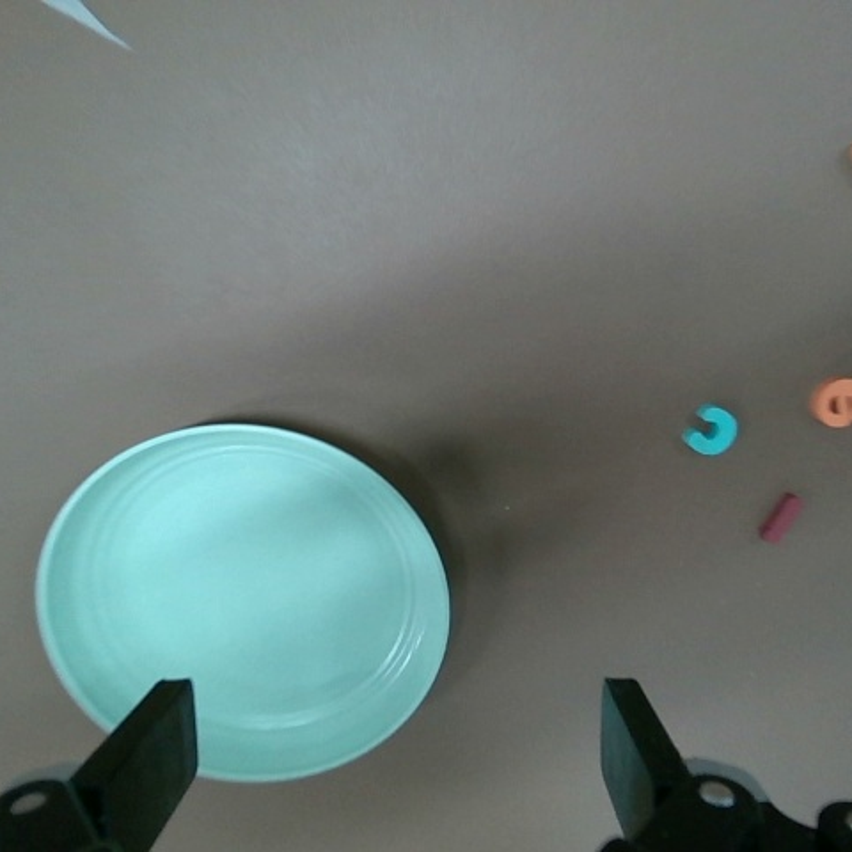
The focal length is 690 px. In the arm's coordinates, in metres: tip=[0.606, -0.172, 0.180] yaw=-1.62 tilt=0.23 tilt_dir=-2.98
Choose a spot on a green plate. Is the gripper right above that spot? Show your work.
Green plate: at (244, 600)
Where the gripper would land: (404, 445)
Gap right in the image ≈ -0.085 m
Gap up in the image ≈ -0.079 m
Image right, in the arm's axes = (cos(yaw), sin(yaw)) = (cos(-1.62), sin(-1.62)) = (-0.049, -0.999)
Image up, in the arm's axes = (-sin(yaw), cos(yaw)) = (0.999, -0.049)
Move = gap right × image right + gap up × image up = -0.085 × (-0.049, -0.999) + (-0.079) × (0.999, -0.049) = (-0.075, 0.089) m
Goal = tip + move = (0.606, -0.172) + (-0.075, 0.089) = (0.531, -0.083) m
Length of the move = √((-0.075)² + 0.089²) = 0.116 m
Lined up (within 0.02 m)? 0.116 ≥ 0.02, so no
